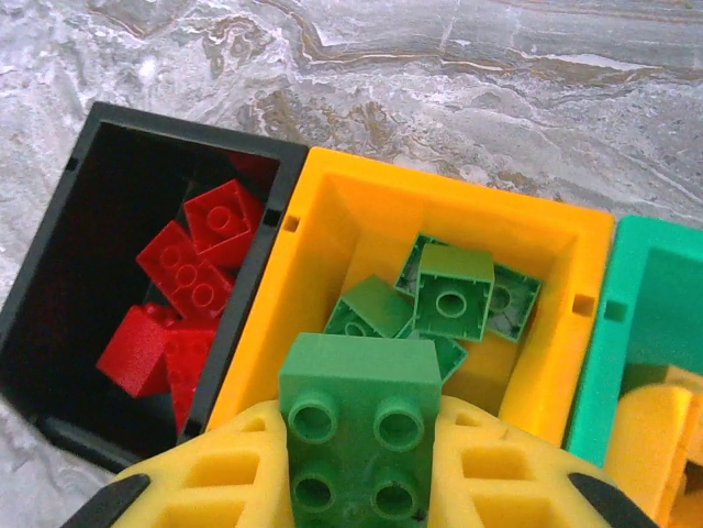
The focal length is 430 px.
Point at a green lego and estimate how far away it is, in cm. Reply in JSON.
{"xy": [455, 277], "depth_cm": 17.8}
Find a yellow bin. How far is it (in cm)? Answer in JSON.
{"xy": [357, 211], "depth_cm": 21.4}
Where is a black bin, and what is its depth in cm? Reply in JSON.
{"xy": [137, 164], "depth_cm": 23.7}
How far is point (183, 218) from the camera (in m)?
0.275
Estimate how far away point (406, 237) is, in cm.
22.6
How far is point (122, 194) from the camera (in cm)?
23.4
